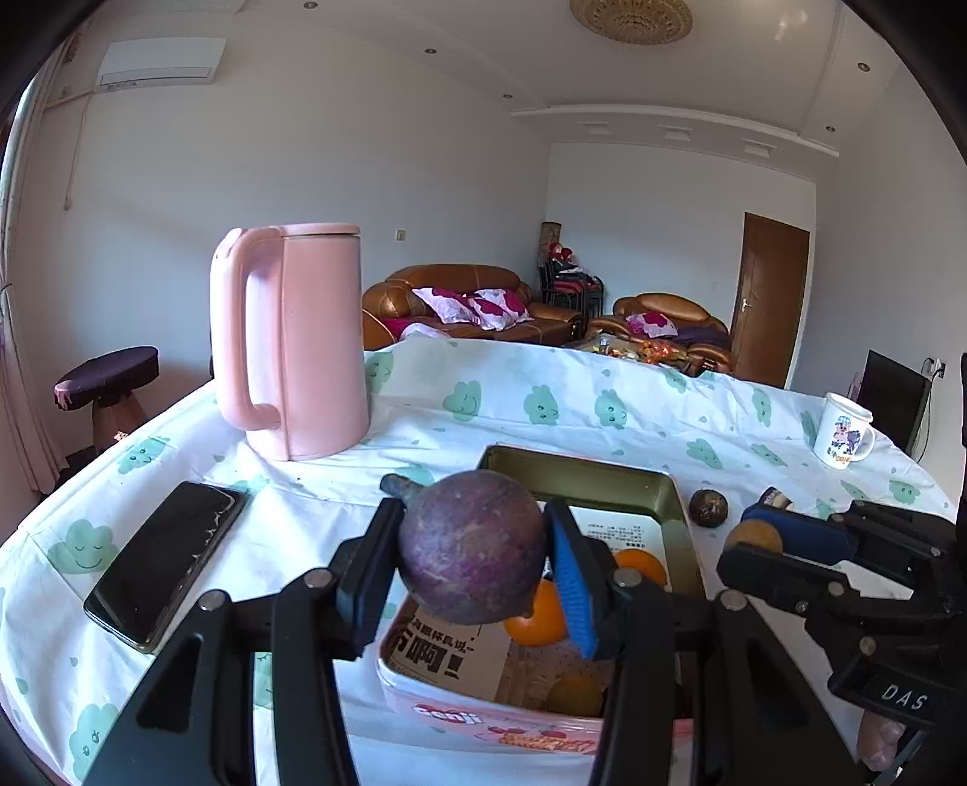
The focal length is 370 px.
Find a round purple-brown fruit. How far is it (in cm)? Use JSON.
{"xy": [471, 533], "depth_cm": 8.9}
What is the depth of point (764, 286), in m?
3.105
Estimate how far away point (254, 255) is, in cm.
22.0
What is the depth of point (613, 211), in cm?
390.5
